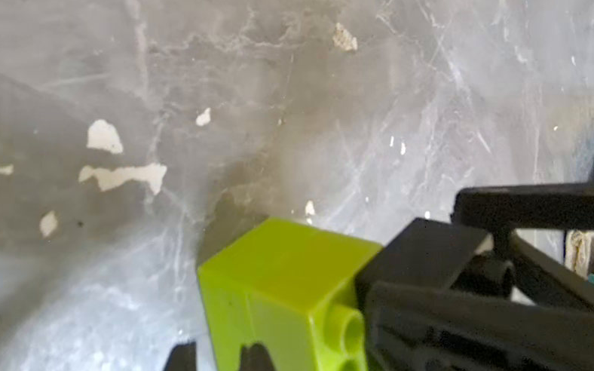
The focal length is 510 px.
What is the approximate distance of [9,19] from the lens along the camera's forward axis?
9.0cm

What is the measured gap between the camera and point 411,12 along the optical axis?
0.220 m

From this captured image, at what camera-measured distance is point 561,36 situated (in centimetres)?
39.7

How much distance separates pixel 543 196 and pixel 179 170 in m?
0.099

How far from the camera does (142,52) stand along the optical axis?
0.381 feet

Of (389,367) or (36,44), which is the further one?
(389,367)

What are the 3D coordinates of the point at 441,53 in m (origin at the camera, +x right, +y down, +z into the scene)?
(0.066, -0.059, 0.244)

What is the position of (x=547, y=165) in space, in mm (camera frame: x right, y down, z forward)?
(165, -17, 380)

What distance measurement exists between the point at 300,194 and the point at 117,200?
69 mm

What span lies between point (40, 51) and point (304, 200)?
9.8 centimetres

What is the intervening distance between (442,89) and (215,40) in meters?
0.143

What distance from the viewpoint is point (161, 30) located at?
12.0cm

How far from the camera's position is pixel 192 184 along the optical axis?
13.4 centimetres

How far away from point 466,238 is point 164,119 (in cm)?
8.0

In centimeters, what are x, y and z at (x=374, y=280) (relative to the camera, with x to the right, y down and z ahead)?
(1.6, 1.8, 12.2)

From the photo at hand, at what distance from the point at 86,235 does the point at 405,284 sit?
0.232ft

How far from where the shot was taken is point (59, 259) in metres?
0.107

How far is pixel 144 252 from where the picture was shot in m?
0.124

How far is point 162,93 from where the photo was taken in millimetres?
122
